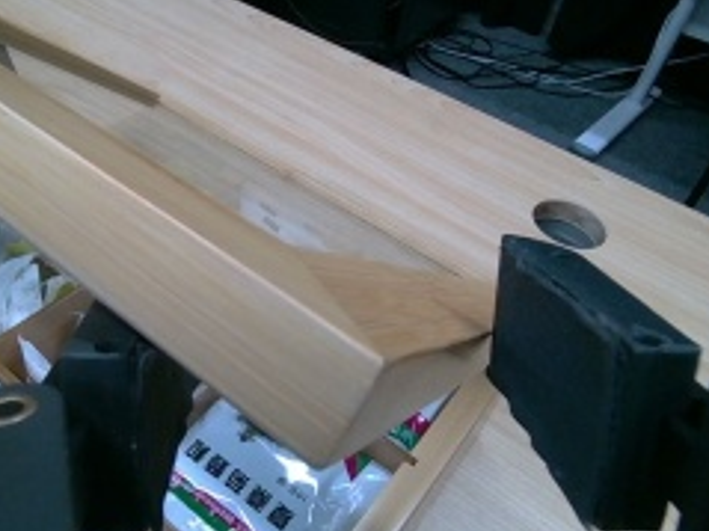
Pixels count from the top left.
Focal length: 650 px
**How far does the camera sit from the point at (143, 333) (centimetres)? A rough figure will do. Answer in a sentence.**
The camera is separated from the point at (143, 333) by 7 centimetres.

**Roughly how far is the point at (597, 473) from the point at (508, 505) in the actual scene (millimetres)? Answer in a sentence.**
As the crow flies, the point at (597, 473) to the point at (508, 505) is 242 millimetres.

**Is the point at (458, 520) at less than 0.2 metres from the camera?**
no

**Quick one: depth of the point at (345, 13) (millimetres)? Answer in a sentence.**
The point at (345, 13) is at a depth of 1803 millimetres.

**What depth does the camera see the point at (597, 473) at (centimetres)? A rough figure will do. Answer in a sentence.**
The depth of the point at (597, 473) is 8 centimetres.

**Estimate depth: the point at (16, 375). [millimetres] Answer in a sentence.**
The point at (16, 375) is at a depth of 222 millimetres.

